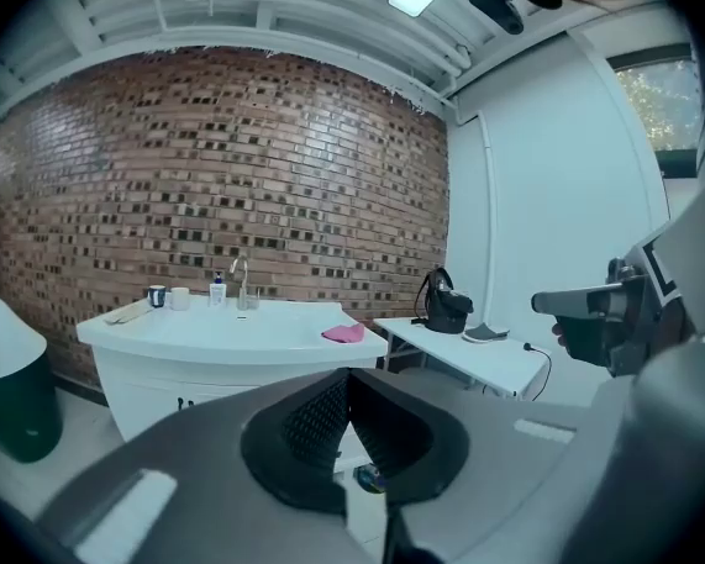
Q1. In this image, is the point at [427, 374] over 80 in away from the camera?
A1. Nope

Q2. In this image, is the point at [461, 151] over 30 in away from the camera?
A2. Yep

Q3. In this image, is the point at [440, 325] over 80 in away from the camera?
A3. Nope

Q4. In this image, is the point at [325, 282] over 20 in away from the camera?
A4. Yep

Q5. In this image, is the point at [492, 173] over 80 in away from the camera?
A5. Nope

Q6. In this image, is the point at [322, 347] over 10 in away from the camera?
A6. Yep

